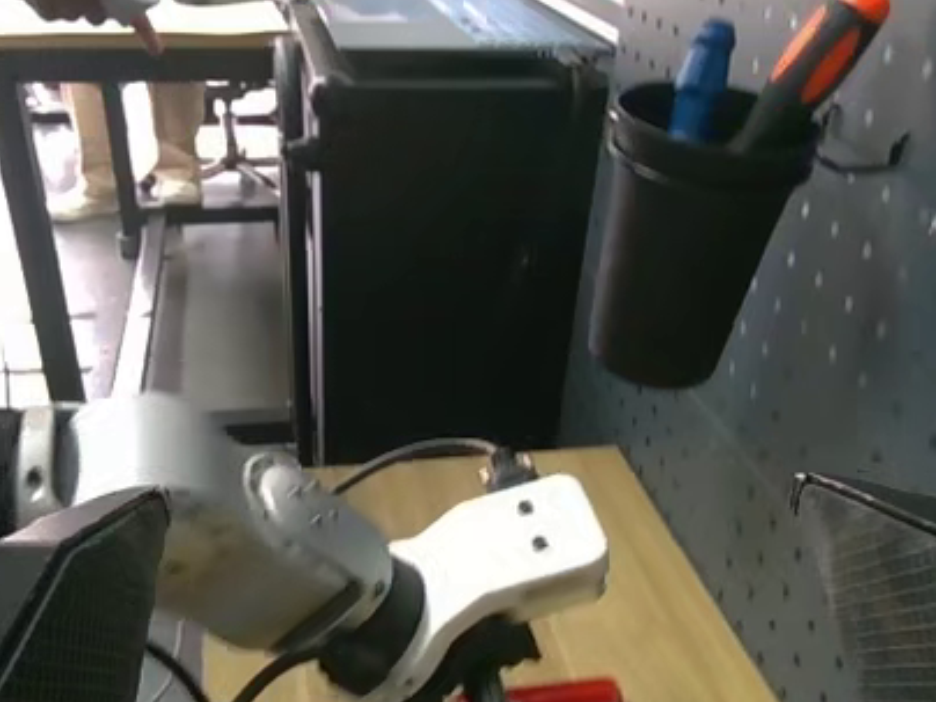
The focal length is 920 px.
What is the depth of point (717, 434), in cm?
54.1
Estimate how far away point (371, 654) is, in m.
0.34
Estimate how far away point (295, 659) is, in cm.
34.9
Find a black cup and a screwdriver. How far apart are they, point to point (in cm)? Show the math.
Black cup: at (693, 209), depth ≈ 36.9 cm
Screwdriver: at (821, 54), depth ≈ 34.3 cm
Gap in the image plane ≈ 6.7 cm
Depth gap = 36.9 - 34.3 = 2.6 cm
Straight-line distance = sqrt(gap in the image plane^2 + depth gap^2) = sqrt(6.7^2 + 2.6^2) = 7.2 cm
